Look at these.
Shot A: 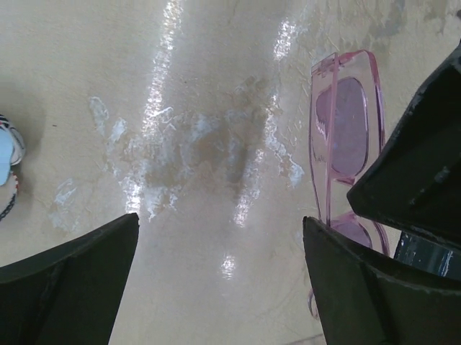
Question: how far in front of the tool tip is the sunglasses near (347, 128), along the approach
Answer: 29 mm.

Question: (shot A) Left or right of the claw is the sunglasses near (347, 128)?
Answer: Right.

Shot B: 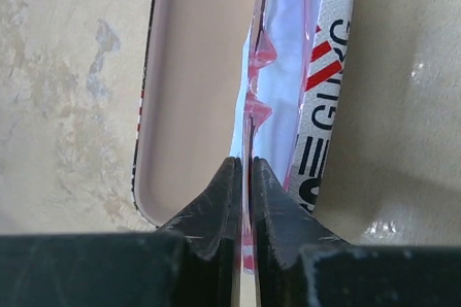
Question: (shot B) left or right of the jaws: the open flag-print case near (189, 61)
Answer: Left.

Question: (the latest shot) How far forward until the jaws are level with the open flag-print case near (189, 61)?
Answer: 71 mm.

